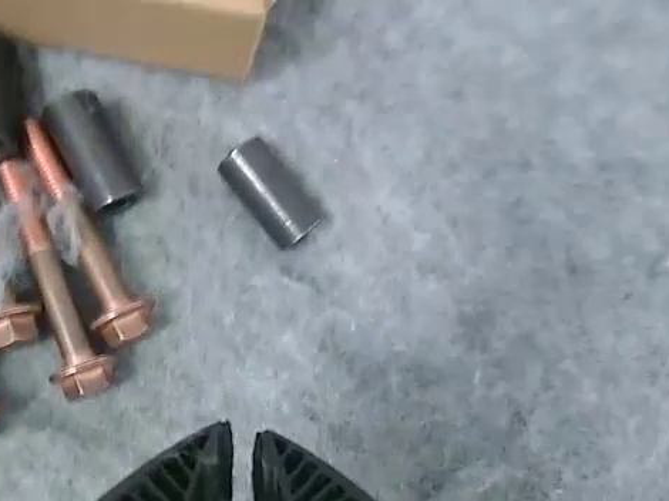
Query: Before I do anything, I need to know how wide the short dark metal sleeve located at <256, 174> is. Answer in a sentence.
Result: The width across the short dark metal sleeve located at <256, 174> works out to 20 mm.
Query: What is the true length of the short dark metal sleeve located at <256, 174>, not its size in pixels? Answer in a sentence.
Result: Lengthwise, the short dark metal sleeve located at <256, 174> comes in at around 37 mm.
Query: How far away does the box sit from the point where this was shot? Answer in a sentence.
Result: Seen from the camera, the box lies at a depth of 203 mm.
